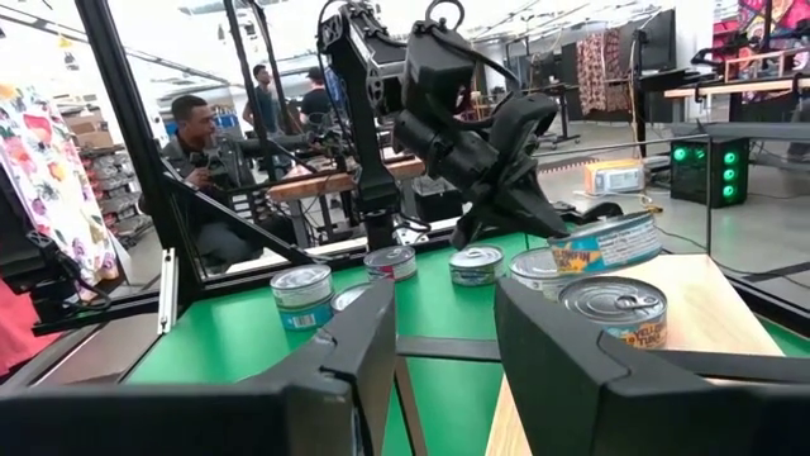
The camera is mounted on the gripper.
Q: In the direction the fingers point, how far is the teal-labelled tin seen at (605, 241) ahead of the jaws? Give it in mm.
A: 205 millimetres from the fingertips.
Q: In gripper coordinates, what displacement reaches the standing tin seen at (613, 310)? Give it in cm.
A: In the end effector's own frame, reaching the standing tin seen at (613, 310) takes a move of 15.9 centimetres to the right, 12.5 centimetres down and 19.3 centimetres forward.
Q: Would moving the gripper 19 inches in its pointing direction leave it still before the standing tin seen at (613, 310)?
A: no
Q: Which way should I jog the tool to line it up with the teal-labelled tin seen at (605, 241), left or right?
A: Looks like right.
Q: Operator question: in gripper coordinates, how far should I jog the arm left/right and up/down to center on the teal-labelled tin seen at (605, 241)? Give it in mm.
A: Move 149 millimetres to the right and 69 millimetres down.
